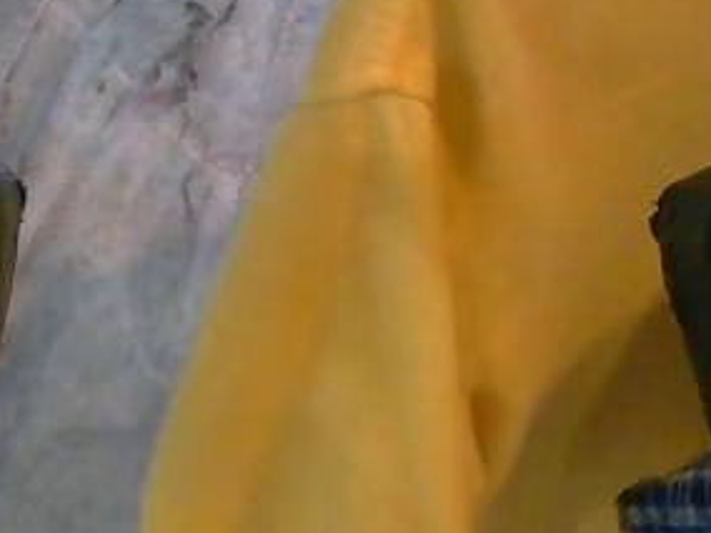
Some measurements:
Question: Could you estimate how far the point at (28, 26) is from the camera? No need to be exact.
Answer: Roughly 122 centimetres from the viewpoint.

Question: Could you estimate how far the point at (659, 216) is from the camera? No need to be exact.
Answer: Roughly 11 centimetres from the viewpoint.

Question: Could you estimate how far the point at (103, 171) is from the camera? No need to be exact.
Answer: Roughly 109 centimetres from the viewpoint.

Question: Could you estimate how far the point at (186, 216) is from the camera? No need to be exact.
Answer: Roughly 107 centimetres from the viewpoint.

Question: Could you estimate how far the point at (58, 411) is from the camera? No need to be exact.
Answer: Roughly 92 centimetres from the viewpoint.

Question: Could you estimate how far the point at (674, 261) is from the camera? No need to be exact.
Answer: Roughly 10 centimetres from the viewpoint.

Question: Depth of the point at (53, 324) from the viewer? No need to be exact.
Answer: That's 97 centimetres.

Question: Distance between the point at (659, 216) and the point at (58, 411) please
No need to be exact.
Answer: About 88 centimetres, straight-line.

